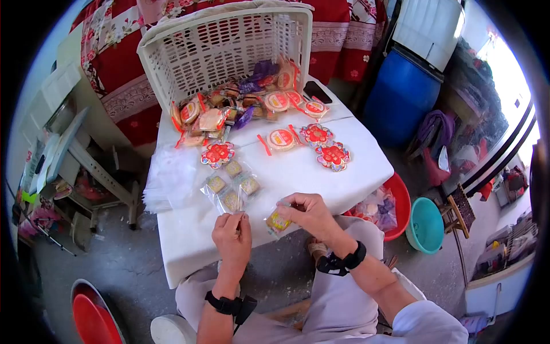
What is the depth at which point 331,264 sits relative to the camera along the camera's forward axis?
0.323 m

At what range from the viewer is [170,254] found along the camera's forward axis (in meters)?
0.335

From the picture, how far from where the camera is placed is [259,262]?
769 mm

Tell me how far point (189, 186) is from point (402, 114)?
132.8cm

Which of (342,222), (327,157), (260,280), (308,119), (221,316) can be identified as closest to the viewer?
(221,316)

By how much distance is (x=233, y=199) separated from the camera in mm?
393

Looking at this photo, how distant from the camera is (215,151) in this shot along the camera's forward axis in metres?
0.460

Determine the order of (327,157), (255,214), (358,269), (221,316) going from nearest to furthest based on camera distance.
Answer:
(221,316) < (358,269) < (255,214) < (327,157)

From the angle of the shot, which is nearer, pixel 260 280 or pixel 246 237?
pixel 246 237

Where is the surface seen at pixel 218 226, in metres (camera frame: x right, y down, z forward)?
(-0.107, 0.084, 0.317)

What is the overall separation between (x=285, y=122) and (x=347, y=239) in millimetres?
390

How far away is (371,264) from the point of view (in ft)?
0.961

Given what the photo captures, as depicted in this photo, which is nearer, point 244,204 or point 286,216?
point 286,216

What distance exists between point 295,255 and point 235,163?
567 mm

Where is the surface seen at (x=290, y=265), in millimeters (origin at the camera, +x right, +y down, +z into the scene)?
(76, 397, 772)

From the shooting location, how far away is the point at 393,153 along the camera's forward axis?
1147 millimetres

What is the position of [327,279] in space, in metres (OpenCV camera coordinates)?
(0.149, 0.275, 0.429)

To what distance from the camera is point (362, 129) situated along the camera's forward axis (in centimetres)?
53.3

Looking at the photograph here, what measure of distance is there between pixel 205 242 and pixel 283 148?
1.011ft

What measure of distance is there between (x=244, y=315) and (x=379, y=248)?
1.159 feet

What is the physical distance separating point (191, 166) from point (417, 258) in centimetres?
123.8

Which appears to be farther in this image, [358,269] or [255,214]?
[255,214]

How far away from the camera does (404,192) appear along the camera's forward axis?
2.698 ft
